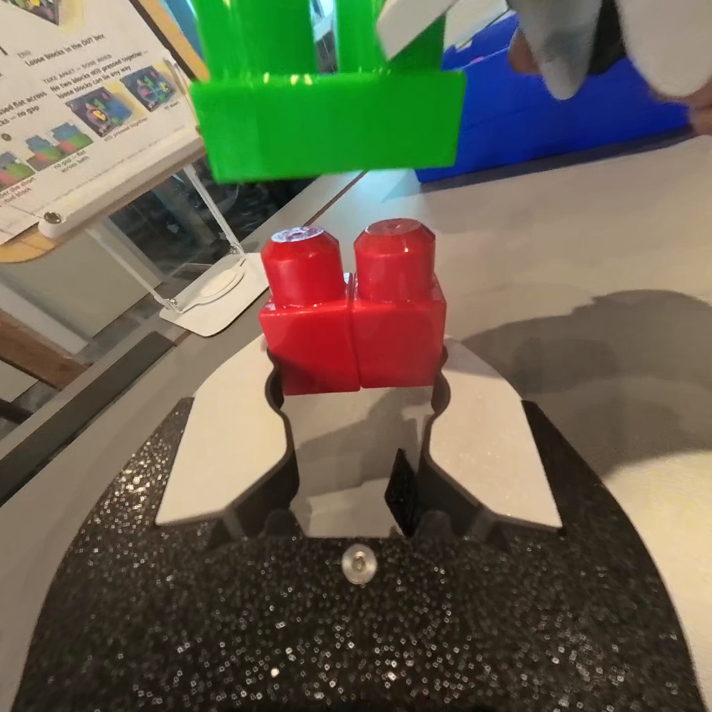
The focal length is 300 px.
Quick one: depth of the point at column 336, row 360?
4.4 inches.

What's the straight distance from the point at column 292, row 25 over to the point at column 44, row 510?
15.6 inches.

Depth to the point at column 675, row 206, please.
8.2 inches.

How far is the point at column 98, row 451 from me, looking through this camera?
11.7 inches.

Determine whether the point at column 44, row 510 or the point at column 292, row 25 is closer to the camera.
The point at column 292, row 25.

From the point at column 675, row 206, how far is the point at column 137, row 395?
20.2 inches.

